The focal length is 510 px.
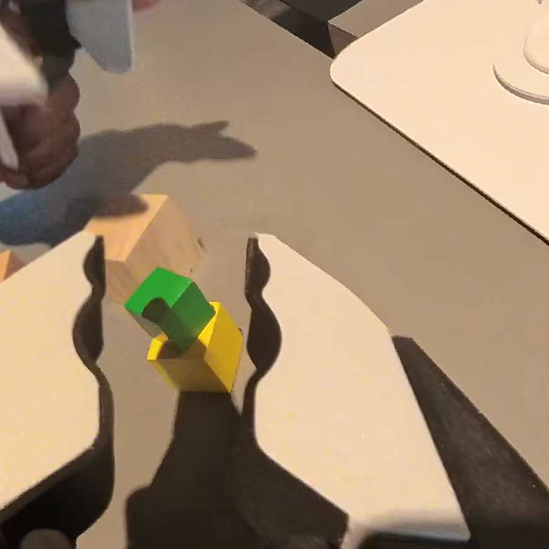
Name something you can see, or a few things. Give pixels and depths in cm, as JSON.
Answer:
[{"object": "small green cube", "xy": [170, 304], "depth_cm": 16.7}, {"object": "yellow cube", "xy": [199, 360], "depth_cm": 17.6}]

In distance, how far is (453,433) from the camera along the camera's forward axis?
0.260 feet

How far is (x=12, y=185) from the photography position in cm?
27.6

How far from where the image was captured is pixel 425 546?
0.064 m

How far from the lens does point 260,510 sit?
0.075m

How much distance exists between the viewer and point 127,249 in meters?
0.205

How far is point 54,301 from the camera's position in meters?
0.090

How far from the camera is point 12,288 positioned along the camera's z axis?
92 millimetres
